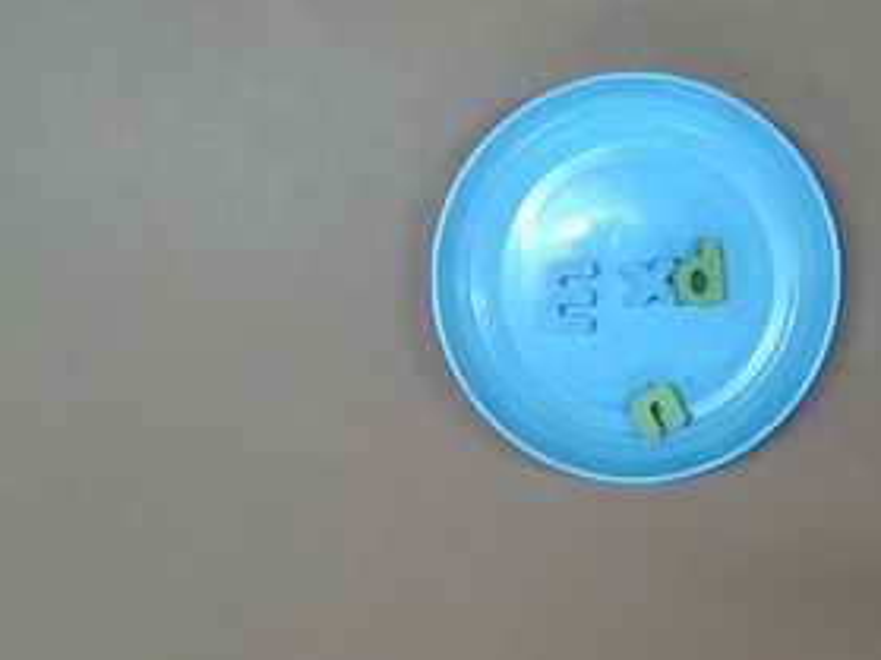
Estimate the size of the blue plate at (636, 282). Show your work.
Actual size ~ 19.9 cm
Opposite edges: (636, 74), (636, 481)
Apparent size = 481 - 74 = 407 px
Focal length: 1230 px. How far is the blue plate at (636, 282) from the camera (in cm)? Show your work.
Depth = focal length * actual size / apparent size = 1230 * 19.9 / 407 = 60.1 cm
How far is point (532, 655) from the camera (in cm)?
64.9
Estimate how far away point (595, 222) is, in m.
0.609
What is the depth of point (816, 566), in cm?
63.6
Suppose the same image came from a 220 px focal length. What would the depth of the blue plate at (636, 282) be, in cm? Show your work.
Depth = focal length * actual size / apparent size = 220 * 19.9 / 407 = 10.8 cm
